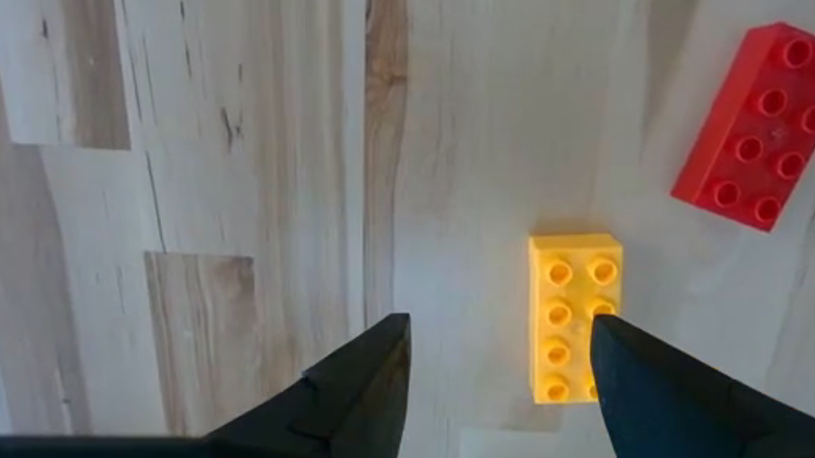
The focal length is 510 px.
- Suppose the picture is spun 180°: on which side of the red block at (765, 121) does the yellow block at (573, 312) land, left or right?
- Right.
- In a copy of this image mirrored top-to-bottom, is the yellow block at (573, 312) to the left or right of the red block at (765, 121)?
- Left.
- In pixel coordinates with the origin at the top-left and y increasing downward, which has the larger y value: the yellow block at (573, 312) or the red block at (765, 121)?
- The yellow block.
